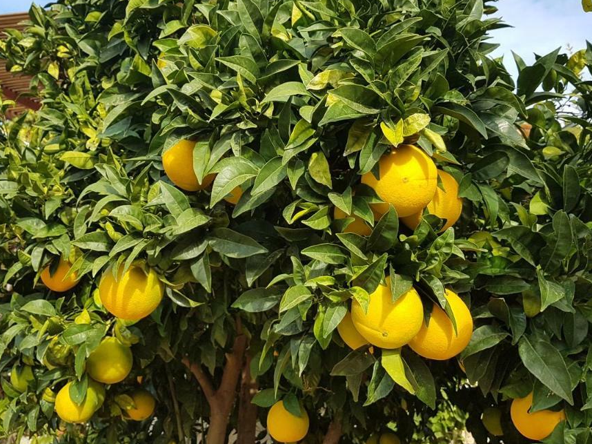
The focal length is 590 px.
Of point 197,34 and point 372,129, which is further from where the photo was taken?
point 197,34

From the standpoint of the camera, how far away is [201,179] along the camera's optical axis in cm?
106

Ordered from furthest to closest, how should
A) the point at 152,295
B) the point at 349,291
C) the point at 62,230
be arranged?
the point at 62,230 → the point at 152,295 → the point at 349,291

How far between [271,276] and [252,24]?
1.72ft

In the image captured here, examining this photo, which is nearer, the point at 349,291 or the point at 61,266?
the point at 349,291

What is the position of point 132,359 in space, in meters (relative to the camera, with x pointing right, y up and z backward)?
(-0.40, -0.34, -1.45)

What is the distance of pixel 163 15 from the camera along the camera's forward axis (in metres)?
1.48

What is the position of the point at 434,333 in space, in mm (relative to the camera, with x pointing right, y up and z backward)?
(242, -194, -1062)

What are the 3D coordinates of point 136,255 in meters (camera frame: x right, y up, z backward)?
(-0.31, -0.07, -1.14)

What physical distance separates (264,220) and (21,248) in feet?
2.44

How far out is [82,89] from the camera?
1.71 m

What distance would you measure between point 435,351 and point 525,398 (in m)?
0.25

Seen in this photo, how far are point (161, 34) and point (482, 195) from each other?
0.84 m

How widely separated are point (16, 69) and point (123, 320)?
111 centimetres

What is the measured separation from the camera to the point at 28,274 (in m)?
1.66

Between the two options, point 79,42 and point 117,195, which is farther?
point 79,42

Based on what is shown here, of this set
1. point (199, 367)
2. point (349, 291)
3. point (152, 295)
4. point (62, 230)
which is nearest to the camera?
point (349, 291)

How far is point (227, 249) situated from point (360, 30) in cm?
46

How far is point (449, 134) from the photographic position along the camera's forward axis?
1142 millimetres

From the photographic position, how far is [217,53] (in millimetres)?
1191

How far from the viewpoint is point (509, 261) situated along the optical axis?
3.77 ft

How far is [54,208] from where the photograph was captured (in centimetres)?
143

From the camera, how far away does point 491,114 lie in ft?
3.71
